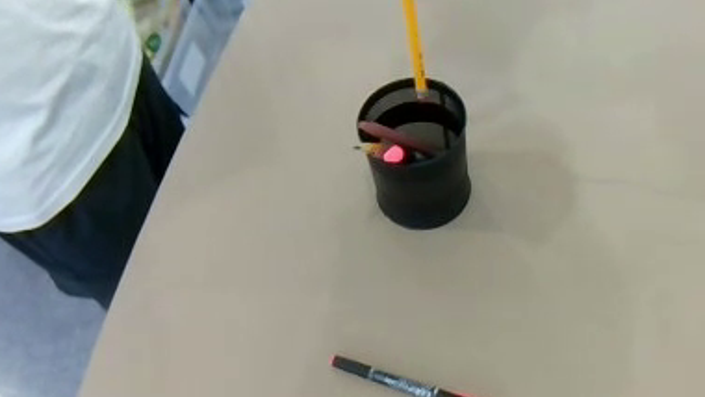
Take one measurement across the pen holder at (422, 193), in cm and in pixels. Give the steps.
Physical span ≈ 12.4 cm
Opposite edges: (403, 79), (438, 226)
Span in pixels = √((438 - 403)² + (226 - 79)²) = 151 px
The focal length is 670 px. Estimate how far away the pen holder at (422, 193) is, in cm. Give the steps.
Depth = focal length · physical span / span in pixels = 670 · 12.4 / 151 = 55.0 cm
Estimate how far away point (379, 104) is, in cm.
51.9
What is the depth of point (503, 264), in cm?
54.9
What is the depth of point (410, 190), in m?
0.514
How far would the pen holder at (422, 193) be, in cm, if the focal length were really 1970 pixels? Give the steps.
Depth = focal length · physical span / span in pixels = 1970 · 12.4 / 151 = 161.8 cm
